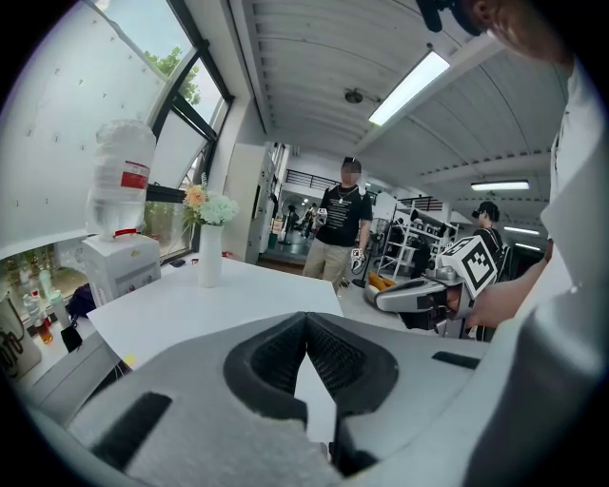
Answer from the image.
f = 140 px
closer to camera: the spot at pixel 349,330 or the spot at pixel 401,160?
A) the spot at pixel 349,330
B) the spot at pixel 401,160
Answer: A)
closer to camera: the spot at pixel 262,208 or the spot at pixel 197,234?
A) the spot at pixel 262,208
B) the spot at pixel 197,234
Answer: B)
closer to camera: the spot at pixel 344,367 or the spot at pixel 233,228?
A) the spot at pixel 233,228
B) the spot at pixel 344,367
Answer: B)
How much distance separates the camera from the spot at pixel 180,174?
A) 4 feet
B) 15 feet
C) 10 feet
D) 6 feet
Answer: A)
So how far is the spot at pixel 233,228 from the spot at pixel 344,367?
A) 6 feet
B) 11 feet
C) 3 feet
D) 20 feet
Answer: A)
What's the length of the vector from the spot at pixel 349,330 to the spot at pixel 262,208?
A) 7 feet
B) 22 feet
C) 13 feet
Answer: A)
